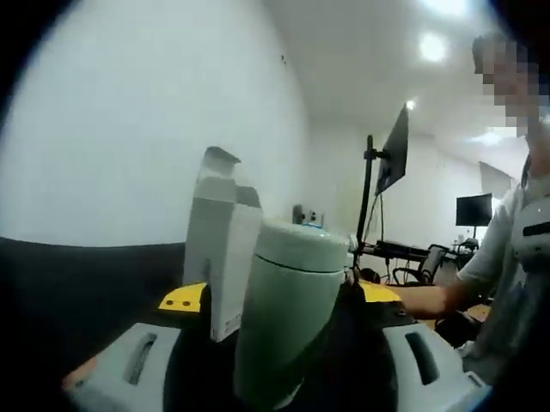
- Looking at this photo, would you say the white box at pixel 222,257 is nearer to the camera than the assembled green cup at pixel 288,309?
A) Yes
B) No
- B
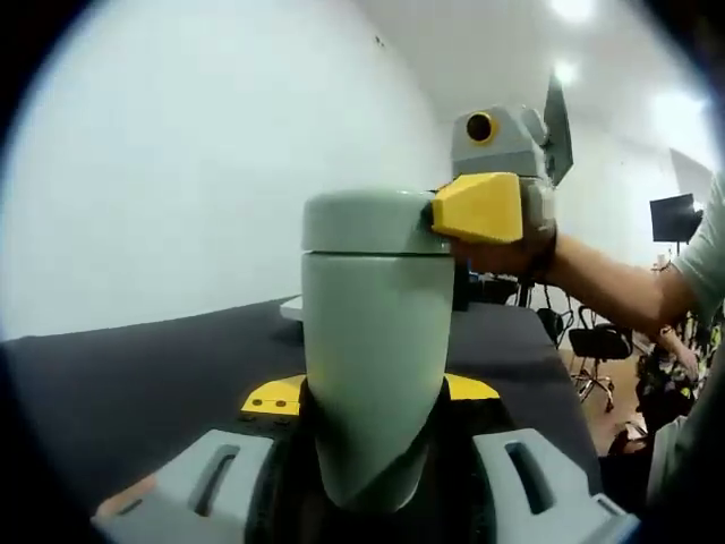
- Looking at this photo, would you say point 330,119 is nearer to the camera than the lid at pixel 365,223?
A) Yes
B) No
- B
